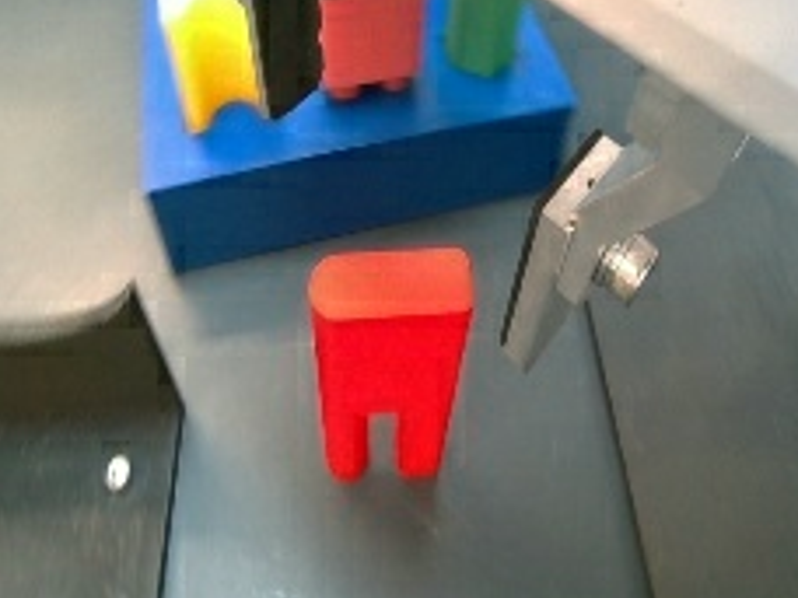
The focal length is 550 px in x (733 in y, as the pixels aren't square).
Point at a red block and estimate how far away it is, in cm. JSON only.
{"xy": [390, 326], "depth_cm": 17.4}
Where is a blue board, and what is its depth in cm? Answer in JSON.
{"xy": [243, 187], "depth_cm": 27.6}
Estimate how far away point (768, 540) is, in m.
0.199
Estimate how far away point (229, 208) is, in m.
0.282
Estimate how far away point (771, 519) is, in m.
0.200
